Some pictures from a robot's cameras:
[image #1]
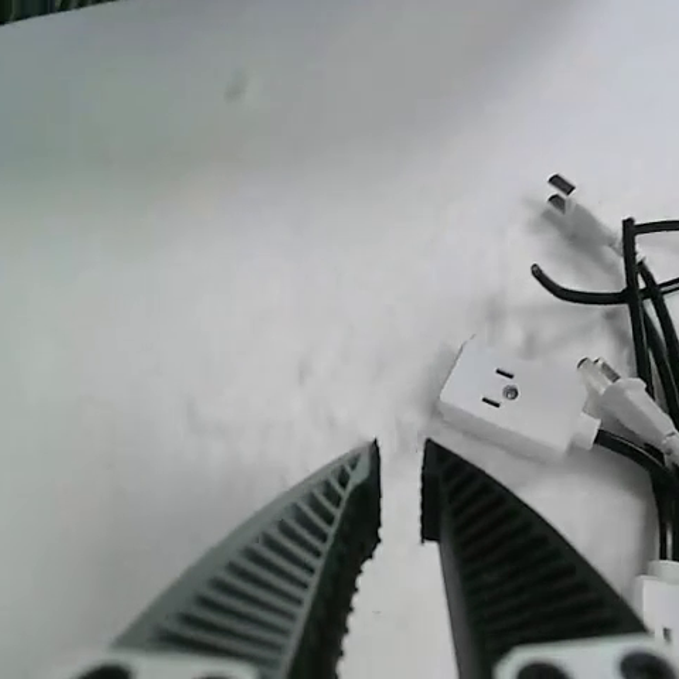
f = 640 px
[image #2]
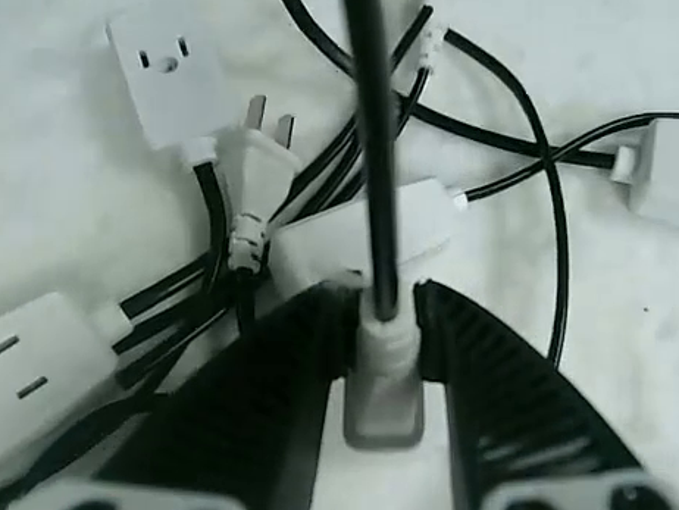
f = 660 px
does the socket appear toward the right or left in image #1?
right
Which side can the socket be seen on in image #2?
left
